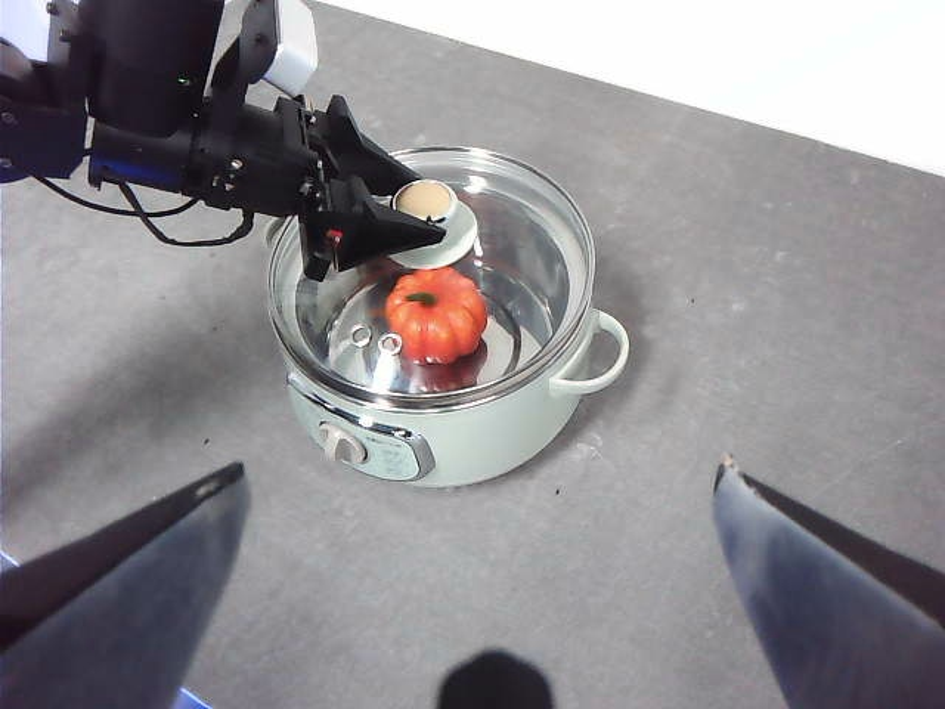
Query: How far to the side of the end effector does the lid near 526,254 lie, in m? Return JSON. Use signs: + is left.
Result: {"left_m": -0.036}
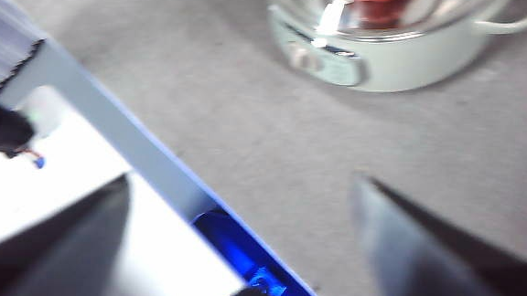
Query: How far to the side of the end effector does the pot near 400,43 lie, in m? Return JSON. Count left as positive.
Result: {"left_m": -0.132}
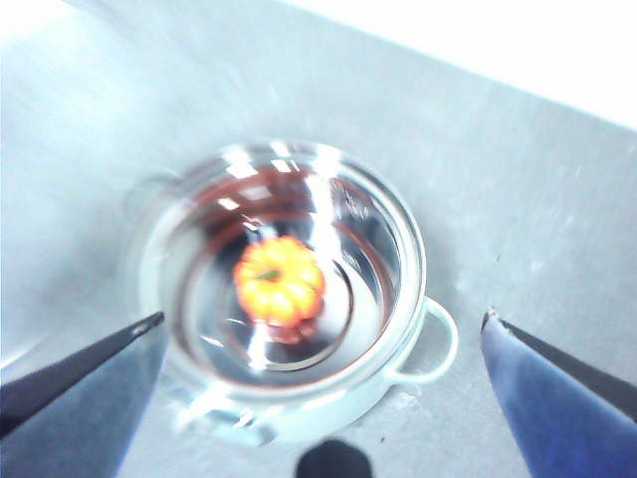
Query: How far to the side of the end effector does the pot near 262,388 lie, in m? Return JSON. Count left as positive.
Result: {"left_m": 0.043}
